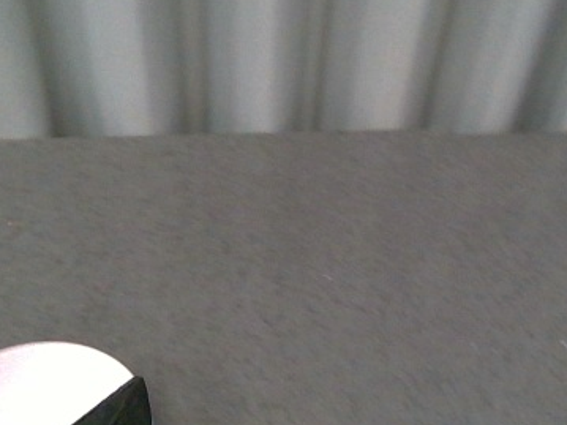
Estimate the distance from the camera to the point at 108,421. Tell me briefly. Roughly 8.7 centimeters.
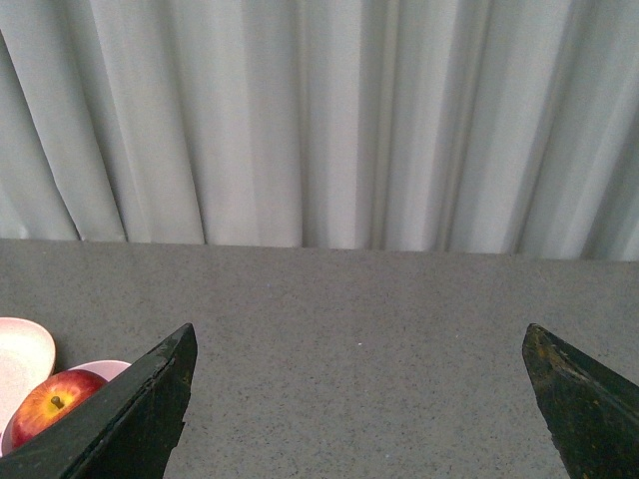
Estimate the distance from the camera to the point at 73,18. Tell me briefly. Roughly 53.5 centimeters.
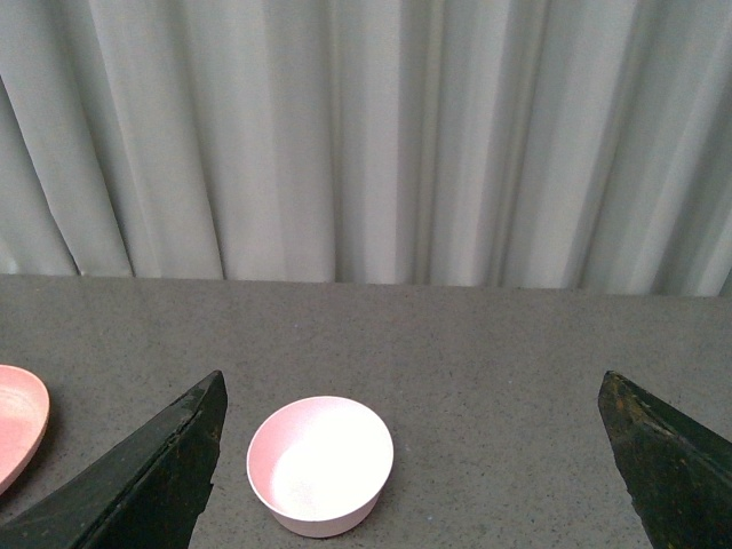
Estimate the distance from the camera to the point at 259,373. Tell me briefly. Roughly 52.7 centimeters.
